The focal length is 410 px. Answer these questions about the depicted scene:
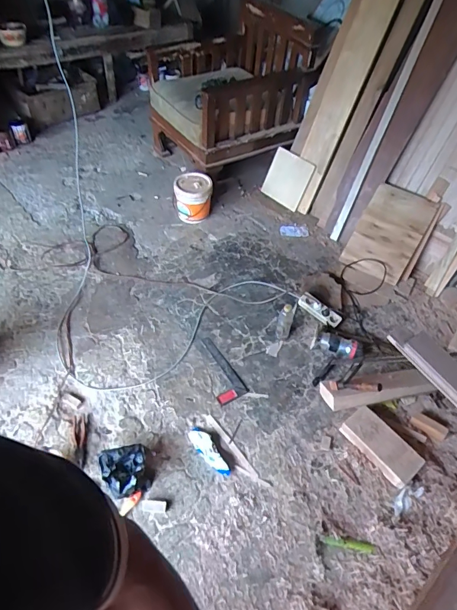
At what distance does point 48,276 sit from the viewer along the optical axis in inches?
72.41

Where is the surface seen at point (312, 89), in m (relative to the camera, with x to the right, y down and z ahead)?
(0.452, -1.152, 2.182)

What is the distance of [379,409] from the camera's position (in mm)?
1540

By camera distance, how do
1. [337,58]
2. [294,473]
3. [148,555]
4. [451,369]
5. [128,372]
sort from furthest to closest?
[337,58] > [128,372] > [294,473] > [451,369] > [148,555]

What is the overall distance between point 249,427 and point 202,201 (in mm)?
1150

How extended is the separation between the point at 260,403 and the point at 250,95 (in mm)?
1532

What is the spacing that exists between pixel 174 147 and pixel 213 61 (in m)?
0.594

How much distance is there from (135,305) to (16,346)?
49.4cm

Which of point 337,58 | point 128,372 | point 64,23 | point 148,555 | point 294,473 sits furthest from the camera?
point 64,23

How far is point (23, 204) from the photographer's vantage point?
7.010ft

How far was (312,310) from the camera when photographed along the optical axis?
180.0cm

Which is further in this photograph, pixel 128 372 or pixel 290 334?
pixel 290 334

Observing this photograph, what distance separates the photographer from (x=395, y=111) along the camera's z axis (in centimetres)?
194.9

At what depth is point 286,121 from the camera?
92.45 inches

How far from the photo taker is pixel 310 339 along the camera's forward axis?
5.690ft

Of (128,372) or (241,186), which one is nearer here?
(128,372)

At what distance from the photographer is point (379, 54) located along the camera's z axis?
1.916 m

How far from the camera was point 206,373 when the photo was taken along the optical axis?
5.255 ft

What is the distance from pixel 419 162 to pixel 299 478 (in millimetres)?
1555

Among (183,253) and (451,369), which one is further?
(183,253)

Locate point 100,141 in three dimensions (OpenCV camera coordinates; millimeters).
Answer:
(-789, -1008, 2509)

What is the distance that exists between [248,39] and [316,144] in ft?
2.654

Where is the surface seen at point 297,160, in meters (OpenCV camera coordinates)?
(0.381, -0.797, 2.254)
